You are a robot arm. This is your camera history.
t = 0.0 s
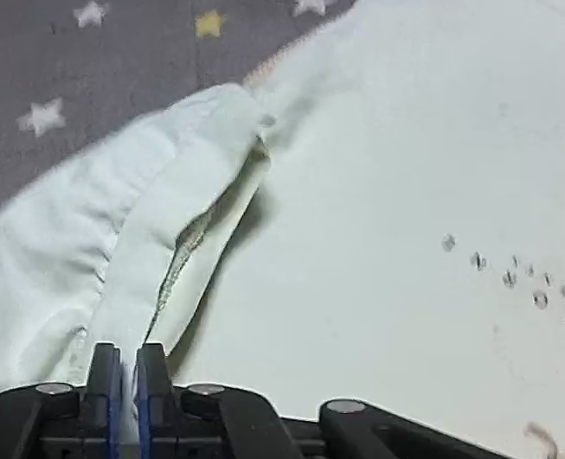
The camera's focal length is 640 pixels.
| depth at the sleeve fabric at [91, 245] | 6.7 inches |
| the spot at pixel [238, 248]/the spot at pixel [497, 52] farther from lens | the spot at pixel [497, 52] |
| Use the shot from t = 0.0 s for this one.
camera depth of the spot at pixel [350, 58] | 12.3 inches |
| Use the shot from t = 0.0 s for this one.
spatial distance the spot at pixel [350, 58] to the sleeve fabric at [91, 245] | 7.5 inches |
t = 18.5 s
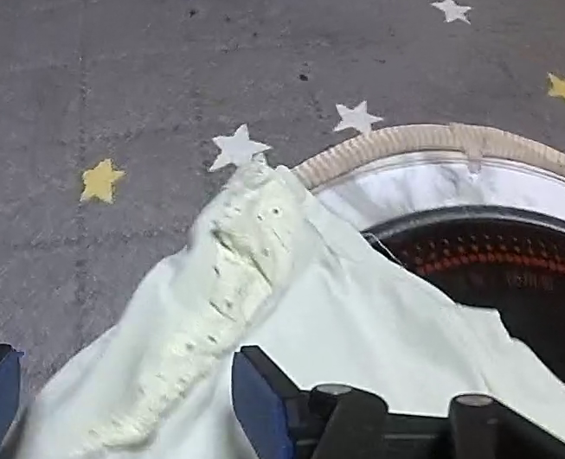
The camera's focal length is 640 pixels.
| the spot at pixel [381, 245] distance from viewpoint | 10.3 inches |
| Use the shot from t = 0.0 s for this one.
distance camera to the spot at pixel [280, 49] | 12.6 inches |
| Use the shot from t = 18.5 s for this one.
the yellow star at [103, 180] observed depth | 10.4 inches |
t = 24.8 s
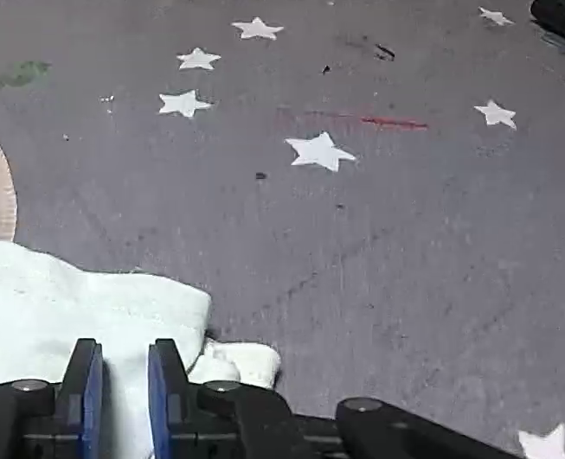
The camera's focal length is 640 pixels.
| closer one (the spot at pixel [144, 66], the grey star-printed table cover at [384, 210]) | the grey star-printed table cover at [384, 210] |
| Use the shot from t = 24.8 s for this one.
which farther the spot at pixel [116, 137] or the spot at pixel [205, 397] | the spot at pixel [116, 137] |
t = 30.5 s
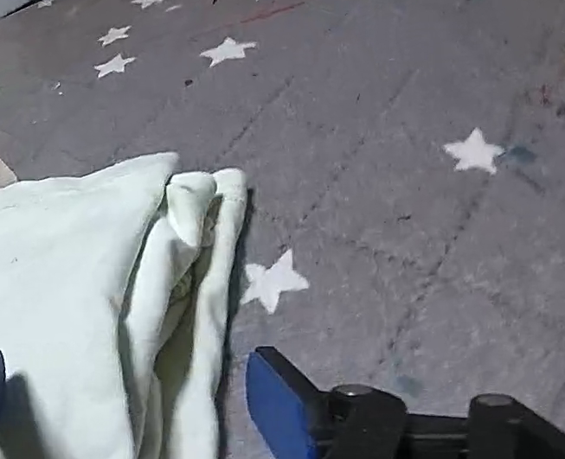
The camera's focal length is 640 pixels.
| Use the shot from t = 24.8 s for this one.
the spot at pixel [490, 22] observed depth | 15.5 inches |
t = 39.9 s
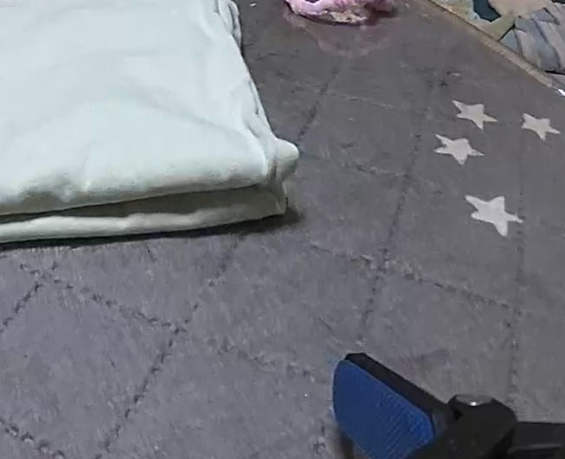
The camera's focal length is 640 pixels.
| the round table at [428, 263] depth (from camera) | 9.1 inches |
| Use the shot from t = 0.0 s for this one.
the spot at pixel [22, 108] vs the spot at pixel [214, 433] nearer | the spot at pixel [214, 433] |
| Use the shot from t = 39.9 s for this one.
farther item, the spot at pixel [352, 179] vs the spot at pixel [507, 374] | the spot at pixel [352, 179] |
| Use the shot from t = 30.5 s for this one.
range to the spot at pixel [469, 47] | 11.0 inches |
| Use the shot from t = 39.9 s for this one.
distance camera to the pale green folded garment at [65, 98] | 9.6 inches |
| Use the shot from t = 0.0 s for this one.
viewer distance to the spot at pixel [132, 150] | 7.4 inches |
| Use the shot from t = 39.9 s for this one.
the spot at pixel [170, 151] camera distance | 8.5 inches |
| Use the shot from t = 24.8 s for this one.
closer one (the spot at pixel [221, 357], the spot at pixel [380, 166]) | the spot at pixel [221, 357] |
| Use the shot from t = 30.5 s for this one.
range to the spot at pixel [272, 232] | 8.9 inches |
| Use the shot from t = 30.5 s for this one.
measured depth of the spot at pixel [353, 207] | 8.9 inches |
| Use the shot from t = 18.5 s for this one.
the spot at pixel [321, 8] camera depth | 13.7 inches |
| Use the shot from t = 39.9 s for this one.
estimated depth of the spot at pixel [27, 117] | 9.3 inches |
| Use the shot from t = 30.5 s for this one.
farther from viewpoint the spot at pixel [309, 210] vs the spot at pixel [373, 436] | the spot at pixel [309, 210] |
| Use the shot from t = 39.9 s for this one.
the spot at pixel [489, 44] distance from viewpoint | 15.5 inches |
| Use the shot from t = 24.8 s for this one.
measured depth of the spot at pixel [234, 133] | 11.2 inches |
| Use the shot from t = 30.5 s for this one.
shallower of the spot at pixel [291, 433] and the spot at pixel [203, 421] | the spot at pixel [291, 433] |
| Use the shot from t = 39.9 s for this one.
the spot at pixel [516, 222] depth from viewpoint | 10.0 inches |
